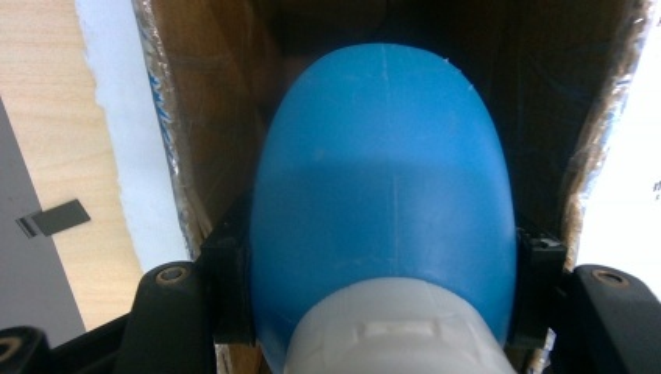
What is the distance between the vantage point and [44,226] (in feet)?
0.918

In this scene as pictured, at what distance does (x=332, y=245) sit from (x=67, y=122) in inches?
10.74

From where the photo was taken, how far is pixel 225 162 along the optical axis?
0.088 m

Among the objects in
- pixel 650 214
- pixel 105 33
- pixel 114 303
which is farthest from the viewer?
pixel 114 303

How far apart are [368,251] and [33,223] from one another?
0.339 m

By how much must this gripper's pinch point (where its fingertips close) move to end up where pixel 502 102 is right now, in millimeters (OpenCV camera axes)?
(49, -36, 2)

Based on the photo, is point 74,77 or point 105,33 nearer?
point 105,33

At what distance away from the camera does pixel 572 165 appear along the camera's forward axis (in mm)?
82

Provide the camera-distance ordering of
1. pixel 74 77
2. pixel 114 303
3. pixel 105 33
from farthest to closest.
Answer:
pixel 114 303
pixel 74 77
pixel 105 33

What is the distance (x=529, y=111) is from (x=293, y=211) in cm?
7.7

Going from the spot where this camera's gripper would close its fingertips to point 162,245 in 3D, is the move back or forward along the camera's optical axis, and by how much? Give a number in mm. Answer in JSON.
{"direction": "forward", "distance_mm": 163}

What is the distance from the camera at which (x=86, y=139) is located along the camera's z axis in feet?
0.831

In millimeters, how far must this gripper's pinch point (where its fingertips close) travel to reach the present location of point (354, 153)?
46

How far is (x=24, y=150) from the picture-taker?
257mm

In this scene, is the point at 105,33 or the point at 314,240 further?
the point at 105,33

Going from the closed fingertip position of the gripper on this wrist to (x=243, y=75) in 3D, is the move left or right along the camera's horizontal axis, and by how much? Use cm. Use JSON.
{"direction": "left", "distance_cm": 4.3}

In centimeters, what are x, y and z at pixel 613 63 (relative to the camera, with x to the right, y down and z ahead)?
(6.1, -2.6, 7.1)

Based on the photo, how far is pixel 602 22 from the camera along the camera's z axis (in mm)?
73

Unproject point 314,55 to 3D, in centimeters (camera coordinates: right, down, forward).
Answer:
(-1.0, -8.7, 22.3)

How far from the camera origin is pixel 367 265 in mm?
66

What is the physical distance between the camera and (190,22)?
0.084 meters

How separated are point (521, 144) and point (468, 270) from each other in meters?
0.056

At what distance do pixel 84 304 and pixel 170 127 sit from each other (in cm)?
32.3

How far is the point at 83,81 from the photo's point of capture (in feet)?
0.781

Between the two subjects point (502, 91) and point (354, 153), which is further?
point (502, 91)

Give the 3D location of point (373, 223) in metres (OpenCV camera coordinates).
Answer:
(0.009, 0.007, 0.066)
